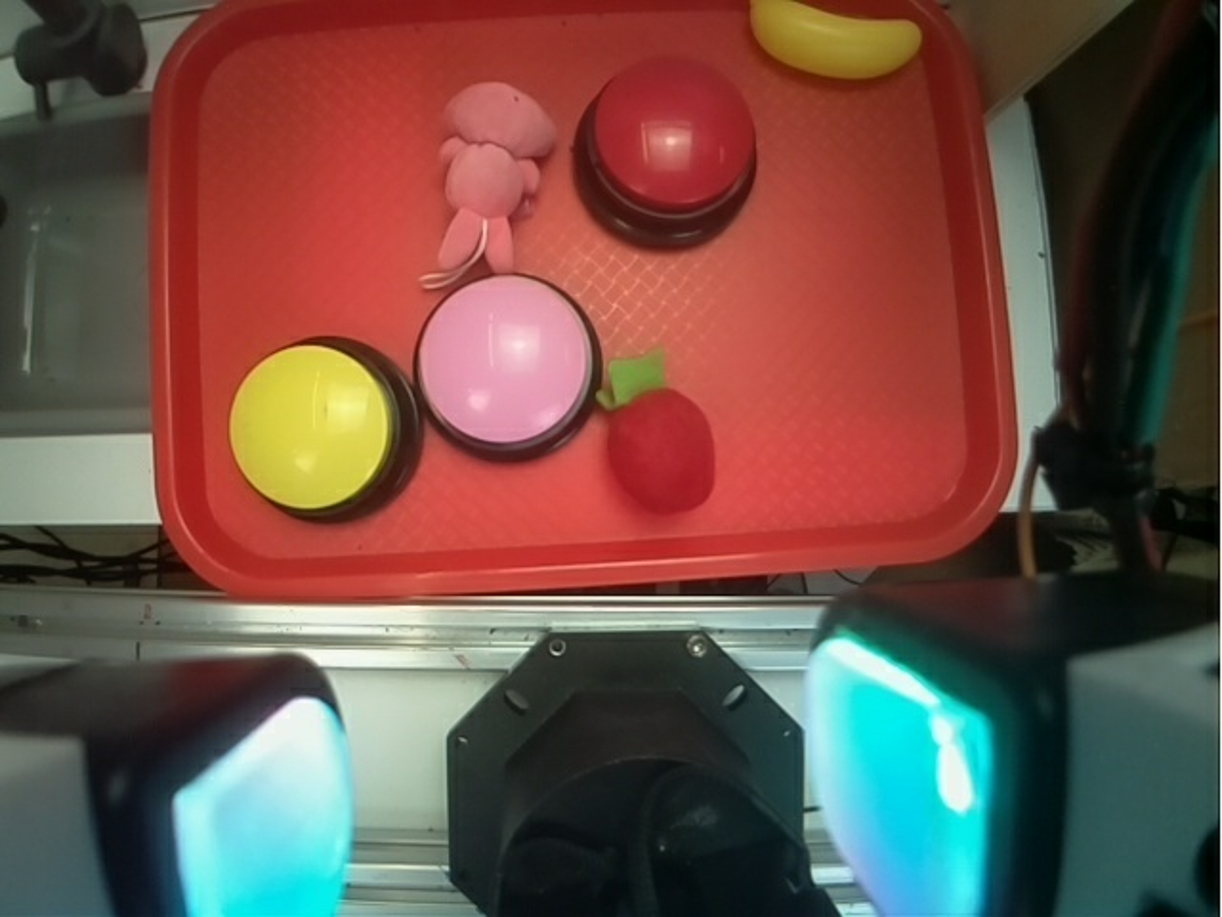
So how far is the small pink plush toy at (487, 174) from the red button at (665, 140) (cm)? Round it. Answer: approximately 8 cm
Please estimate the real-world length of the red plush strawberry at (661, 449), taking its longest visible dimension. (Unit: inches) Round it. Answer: approximately 3 in
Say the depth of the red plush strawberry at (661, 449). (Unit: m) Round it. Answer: approximately 0.26 m
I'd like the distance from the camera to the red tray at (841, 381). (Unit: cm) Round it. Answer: approximately 30 cm
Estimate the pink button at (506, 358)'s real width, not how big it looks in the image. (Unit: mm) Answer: approximately 78 mm
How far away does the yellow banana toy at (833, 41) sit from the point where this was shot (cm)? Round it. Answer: approximately 28 cm
